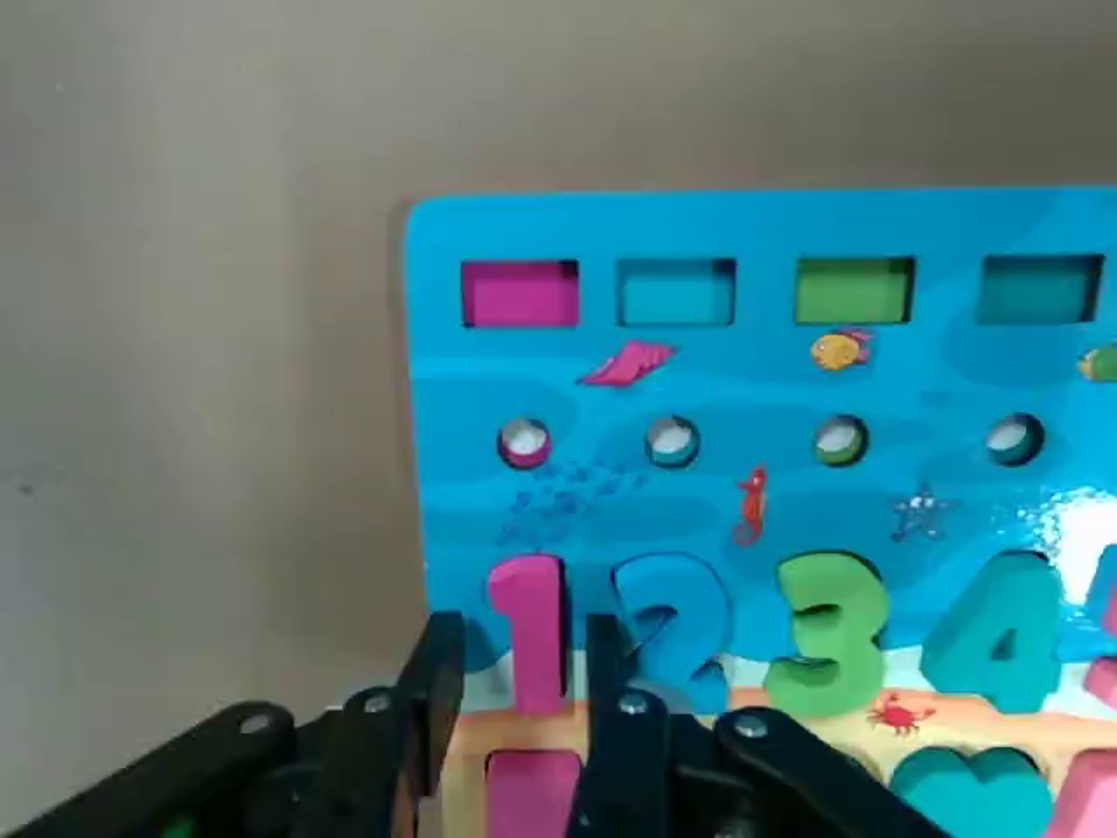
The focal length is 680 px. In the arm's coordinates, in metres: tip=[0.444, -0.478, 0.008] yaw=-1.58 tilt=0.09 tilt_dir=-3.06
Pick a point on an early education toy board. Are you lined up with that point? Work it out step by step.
Early education toy board: pixel (786, 227)
Spot straight below the gripper: (528, 628)
Error right in the image ≈ 0.058 m
Error up in the image ≈ 0.095 m
Image right, in the arm's axes = (cos(yaw), sin(yaw)) = (cos(-1.58), sin(-1.58)) = (-0.009, -1.000)
Image up, in the arm's axes = (-sin(yaw), cos(yaw)) = (1.000, -0.009)
Move = error right · image right + error up · image up = 0.058 · (-0.009, -1.000) + 0.095 · (1.000, -0.009) = (0.094, -0.059) m
Goal = tip + move = (0.444, -0.478) + (0.094, -0.059) = (0.538, -0.537) m
Length of the move = √(0.094² + (-0.059)²) = 0.111 m
Lined up (within 0.02 m)? 0.111 ≥ 0.02, so no
